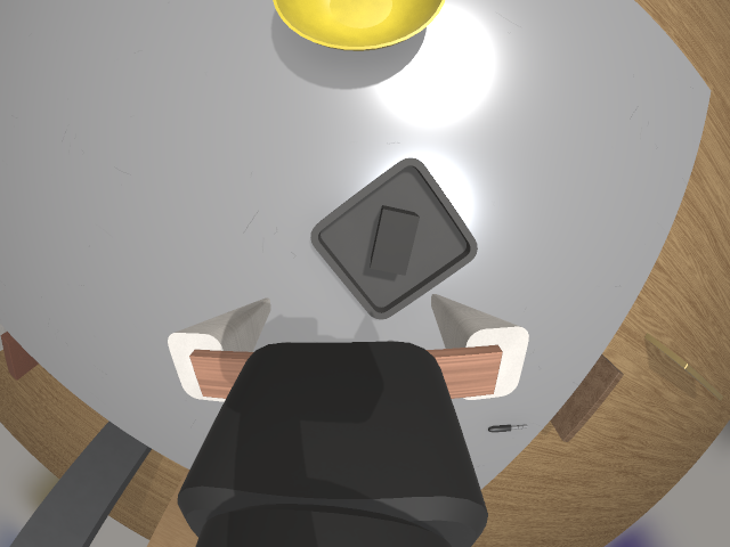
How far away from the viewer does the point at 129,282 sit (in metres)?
0.371

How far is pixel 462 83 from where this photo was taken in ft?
0.958

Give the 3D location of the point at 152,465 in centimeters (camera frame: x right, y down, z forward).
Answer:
(-156.5, 141.4, 172.4)

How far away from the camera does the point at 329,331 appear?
0.381 meters

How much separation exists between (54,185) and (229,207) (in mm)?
342

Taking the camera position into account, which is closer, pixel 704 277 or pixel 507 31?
pixel 507 31

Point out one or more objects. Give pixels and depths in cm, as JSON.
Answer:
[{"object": "tray", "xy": [430, 250], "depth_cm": 34.5}, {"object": "block", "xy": [394, 239], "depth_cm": 30.3}, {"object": "plug", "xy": [505, 427], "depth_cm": 41.7}]

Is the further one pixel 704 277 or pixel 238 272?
pixel 704 277

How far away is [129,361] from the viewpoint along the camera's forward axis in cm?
41.4

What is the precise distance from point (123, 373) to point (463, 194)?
22.82 inches

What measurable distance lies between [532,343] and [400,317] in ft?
0.602

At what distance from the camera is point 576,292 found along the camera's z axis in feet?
1.177

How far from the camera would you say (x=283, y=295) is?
1.212ft

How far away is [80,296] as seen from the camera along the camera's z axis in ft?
1.257

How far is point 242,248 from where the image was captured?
0.353 meters

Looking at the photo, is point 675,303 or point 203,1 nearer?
point 203,1

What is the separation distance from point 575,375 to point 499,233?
0.265 metres

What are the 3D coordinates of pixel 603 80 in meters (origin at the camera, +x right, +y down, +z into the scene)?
(0.298, -0.241, 0.274)
